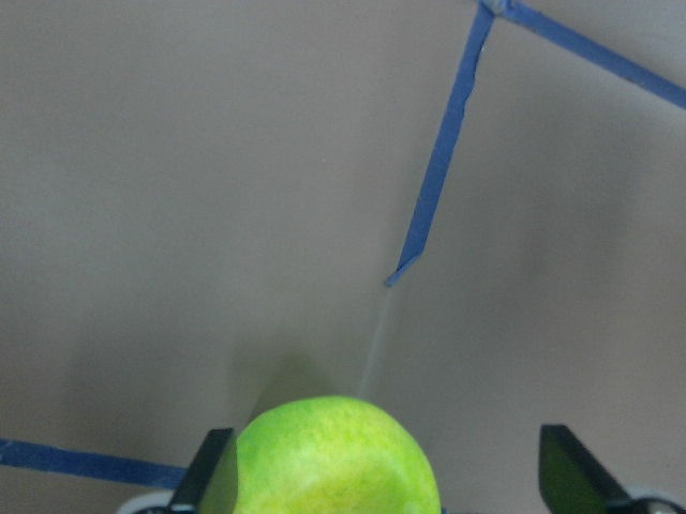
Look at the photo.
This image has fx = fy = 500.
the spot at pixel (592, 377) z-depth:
25.3 centimetres
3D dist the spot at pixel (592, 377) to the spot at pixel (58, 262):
25.0 centimetres
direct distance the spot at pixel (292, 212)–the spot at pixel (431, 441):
12.4 centimetres
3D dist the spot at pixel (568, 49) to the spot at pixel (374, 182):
11.7 centimetres
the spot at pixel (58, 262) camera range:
18.7 centimetres
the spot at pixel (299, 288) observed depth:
21.1 centimetres
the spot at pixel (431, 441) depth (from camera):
23.2 centimetres
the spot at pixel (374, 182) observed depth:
21.6 centimetres
